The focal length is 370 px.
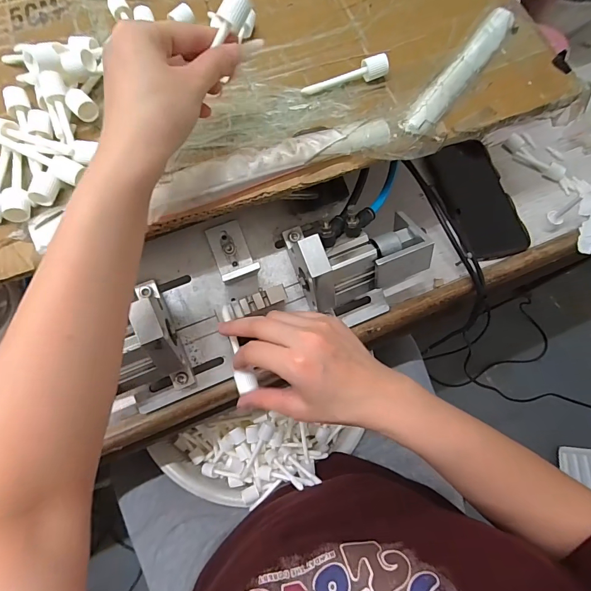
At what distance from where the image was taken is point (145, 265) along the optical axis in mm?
374

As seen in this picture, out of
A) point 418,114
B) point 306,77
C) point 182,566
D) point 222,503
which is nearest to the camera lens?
point 418,114

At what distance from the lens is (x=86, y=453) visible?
8.80 inches

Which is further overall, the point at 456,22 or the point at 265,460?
the point at 265,460

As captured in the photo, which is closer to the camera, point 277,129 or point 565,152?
point 277,129

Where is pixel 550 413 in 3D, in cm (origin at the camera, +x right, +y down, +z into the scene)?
(76.2, 35.2, 112.8)

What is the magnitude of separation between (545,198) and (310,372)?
42.6cm

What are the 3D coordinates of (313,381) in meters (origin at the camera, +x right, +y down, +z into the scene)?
(0.013, 0.061, 0.270)

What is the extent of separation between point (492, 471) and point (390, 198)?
342 millimetres

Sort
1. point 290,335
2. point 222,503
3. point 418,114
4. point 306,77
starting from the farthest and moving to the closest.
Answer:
point 222,503 → point 306,77 → point 418,114 → point 290,335

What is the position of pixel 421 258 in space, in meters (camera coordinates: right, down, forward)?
(0.123, -0.037, 0.366)

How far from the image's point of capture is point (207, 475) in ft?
1.761

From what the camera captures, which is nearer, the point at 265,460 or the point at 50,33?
the point at 50,33

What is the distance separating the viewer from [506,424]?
1.188m

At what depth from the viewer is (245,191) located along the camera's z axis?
30.9 centimetres

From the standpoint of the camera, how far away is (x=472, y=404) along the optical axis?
122.8cm

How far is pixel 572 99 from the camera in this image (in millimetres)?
352

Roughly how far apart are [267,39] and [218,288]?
0.838ft

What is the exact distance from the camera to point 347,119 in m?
0.340

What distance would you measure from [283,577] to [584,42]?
33.77 inches

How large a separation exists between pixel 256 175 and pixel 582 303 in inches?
63.58

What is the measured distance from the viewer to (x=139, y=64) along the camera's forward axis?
213 millimetres

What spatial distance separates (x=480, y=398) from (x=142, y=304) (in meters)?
1.204
